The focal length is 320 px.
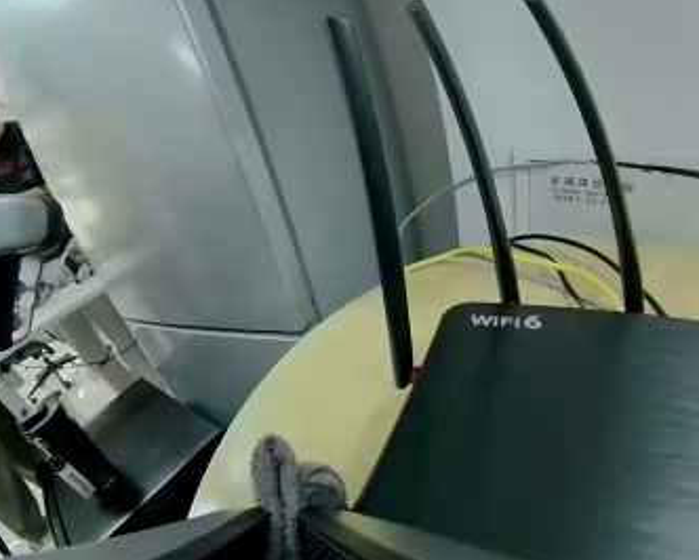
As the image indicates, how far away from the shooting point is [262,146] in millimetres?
310

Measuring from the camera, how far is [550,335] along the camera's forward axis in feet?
0.519

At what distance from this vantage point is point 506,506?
8.6 centimetres

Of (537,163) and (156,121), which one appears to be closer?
(156,121)

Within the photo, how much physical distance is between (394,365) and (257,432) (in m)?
0.103

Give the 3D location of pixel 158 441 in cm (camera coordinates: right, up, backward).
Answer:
(-36.2, -29.8, -48.2)

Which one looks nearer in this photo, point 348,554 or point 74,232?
point 348,554

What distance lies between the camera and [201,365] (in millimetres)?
503

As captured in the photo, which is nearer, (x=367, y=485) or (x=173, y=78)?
(x=367, y=485)

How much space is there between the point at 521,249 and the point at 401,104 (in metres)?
0.455

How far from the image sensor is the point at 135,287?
0.486m

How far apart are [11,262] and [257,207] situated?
214 mm

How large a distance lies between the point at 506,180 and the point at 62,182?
709 mm

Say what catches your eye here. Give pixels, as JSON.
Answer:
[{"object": "router", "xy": [634, 460]}]

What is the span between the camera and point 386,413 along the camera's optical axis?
186 millimetres

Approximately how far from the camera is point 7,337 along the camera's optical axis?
0.117 meters

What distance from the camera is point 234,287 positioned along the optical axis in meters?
0.369

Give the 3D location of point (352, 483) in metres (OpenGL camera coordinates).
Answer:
(0.005, -0.105, -0.144)
